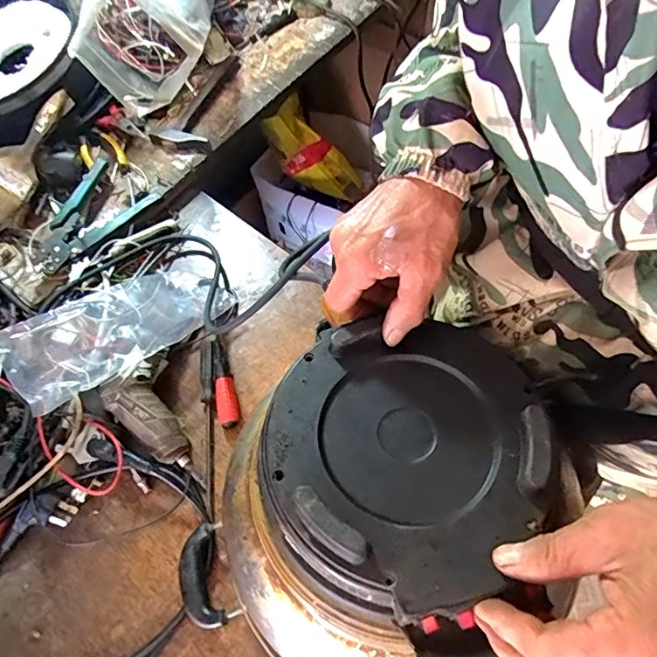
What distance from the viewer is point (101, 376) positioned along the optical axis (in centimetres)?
53.2

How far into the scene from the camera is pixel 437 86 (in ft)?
1.07

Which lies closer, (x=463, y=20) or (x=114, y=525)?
(x=463, y=20)

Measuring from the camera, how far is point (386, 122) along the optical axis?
0.36 meters

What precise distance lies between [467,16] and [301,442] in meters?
0.28

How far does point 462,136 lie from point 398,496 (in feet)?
0.78

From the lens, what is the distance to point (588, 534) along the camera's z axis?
0.837ft

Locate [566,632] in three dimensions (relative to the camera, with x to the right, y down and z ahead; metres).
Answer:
(0.112, 0.143, 0.234)

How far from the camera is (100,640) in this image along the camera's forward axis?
476 mm

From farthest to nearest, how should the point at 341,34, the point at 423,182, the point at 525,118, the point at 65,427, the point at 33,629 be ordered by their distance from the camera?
the point at 341,34
the point at 65,427
the point at 33,629
the point at 423,182
the point at 525,118

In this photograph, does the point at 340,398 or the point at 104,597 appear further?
the point at 104,597

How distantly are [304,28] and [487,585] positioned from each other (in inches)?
35.97

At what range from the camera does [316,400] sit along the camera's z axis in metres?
0.35

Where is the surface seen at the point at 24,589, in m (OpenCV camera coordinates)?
(-0.315, 0.271, 0.503)

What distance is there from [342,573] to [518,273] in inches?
9.75

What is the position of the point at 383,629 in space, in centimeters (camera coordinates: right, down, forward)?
(3.5, 19.5, 32.1)

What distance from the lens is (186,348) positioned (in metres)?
0.61

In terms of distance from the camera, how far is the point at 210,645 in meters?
0.47

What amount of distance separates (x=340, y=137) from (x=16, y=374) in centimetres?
124.7

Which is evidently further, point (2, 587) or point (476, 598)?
point (2, 587)

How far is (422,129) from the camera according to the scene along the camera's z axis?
1.083 feet

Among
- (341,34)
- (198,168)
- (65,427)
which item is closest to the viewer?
(65,427)

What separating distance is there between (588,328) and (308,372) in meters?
0.21
